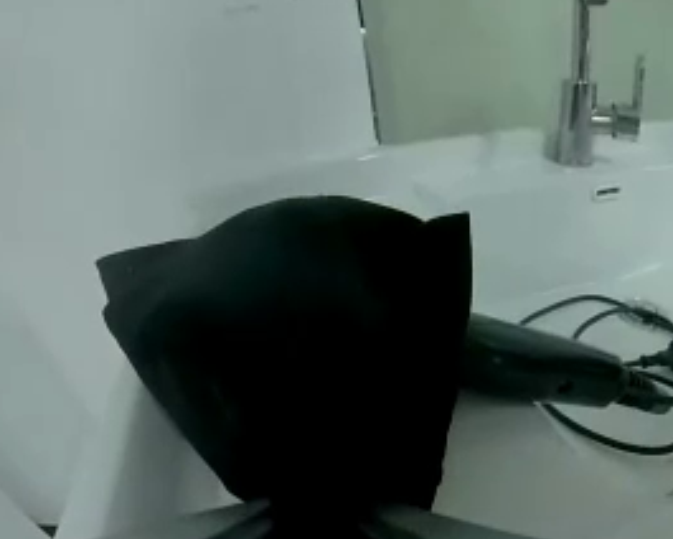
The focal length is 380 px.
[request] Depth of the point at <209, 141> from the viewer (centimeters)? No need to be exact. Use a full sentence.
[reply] The point at <209, 141> lies at roughly 44 cm from the camera.
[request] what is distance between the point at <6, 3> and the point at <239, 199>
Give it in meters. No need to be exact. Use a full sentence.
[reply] The vector from the point at <6, 3> to the point at <239, 199> has a length of 0.38 m.
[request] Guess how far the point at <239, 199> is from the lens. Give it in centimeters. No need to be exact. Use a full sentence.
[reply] Looking through the camera, the point at <239, 199> is about 45 cm away.
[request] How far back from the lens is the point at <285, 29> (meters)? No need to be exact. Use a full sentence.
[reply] In this image, the depth of the point at <285, 29> is roughly 0.40 m.
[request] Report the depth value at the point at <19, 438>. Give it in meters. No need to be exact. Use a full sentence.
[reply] From where the picture was taken, the point at <19, 438> is about 0.56 m away.
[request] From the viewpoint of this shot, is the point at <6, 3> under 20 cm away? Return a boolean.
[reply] false
